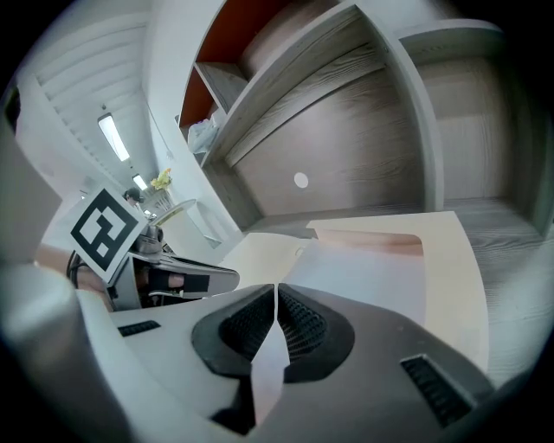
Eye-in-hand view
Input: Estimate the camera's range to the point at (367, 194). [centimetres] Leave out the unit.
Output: 27.9
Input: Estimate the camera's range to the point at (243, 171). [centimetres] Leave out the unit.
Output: 53.1
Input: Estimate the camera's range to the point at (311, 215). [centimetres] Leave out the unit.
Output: 41.4
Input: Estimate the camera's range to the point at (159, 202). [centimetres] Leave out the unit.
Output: 394.2
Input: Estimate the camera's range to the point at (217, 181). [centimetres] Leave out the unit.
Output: 52.0
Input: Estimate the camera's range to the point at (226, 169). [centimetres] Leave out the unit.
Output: 54.1
